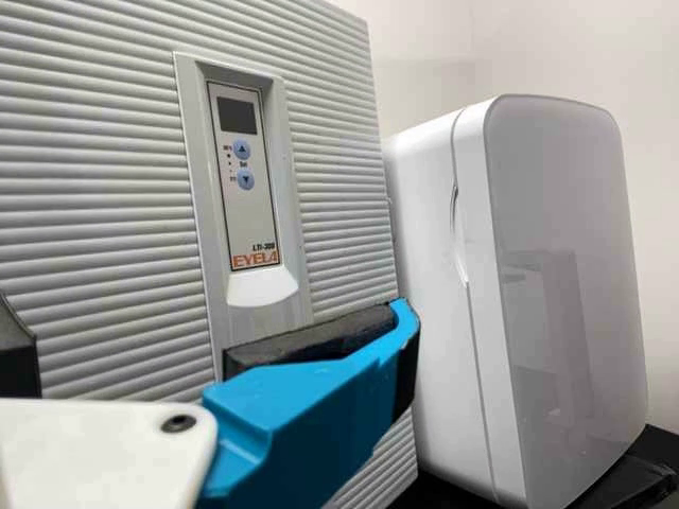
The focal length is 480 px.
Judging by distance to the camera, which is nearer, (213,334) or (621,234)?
(213,334)

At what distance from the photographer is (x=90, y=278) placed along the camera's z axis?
0.719 ft

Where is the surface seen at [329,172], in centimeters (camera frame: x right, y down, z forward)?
(-0.4, -5.5, 33.6)

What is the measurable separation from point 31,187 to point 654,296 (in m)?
0.622

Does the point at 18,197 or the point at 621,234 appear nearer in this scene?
the point at 18,197

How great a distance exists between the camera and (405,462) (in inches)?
15.43

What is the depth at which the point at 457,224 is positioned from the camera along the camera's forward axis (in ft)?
1.158

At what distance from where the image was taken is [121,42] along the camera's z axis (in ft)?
0.769

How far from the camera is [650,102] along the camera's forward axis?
1.788 feet

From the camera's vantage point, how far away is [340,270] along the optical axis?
0.340m

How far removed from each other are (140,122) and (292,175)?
9.7cm

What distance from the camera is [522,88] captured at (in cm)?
65.7

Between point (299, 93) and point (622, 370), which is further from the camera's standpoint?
point (622, 370)

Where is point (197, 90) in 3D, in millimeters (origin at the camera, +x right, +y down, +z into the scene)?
(-74, -87, 261)

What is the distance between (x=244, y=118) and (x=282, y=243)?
0.079m

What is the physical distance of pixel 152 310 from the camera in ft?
0.782

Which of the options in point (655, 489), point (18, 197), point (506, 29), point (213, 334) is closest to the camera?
point (18, 197)

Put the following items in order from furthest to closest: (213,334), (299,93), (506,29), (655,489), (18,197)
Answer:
1. (506,29)
2. (655,489)
3. (299,93)
4. (213,334)
5. (18,197)

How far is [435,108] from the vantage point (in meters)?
0.732

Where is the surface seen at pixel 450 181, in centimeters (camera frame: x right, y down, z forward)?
(8.5, -5.1, 35.2)

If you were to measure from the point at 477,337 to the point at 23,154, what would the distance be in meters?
0.300

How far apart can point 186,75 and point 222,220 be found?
7.9cm

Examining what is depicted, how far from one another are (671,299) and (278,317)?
0.494 meters
